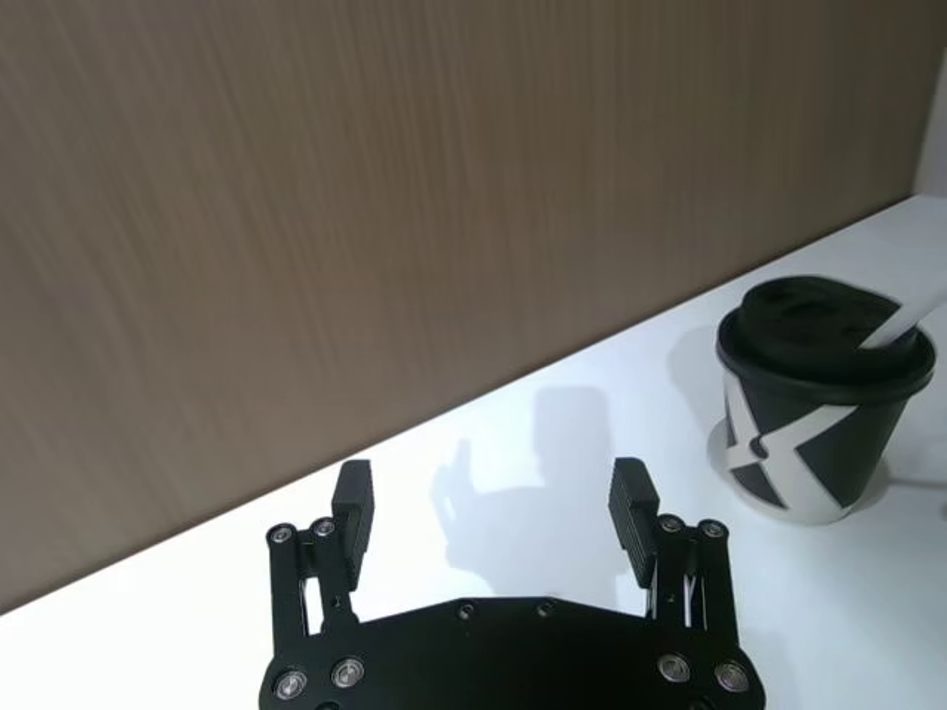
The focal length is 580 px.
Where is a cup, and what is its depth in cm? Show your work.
Pixel: (817, 400)
Edge pixels: (718, 341), (886, 441)
Size in the image = √((886 - 718)² + (441 - 341)²) = 196 px
True size ≈ 8.7 cm
Distance = focal length · true size / size in the image = 580 · 8.7 / 196 = 25.7 cm
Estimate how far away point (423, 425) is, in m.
0.42
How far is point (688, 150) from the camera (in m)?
0.46
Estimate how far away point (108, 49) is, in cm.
23.8
